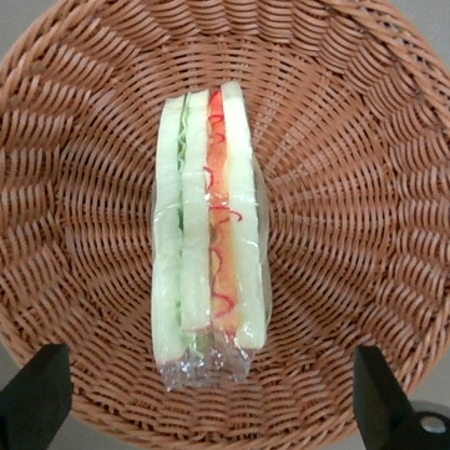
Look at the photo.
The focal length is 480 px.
sandwich (x, y): column 210, row 229
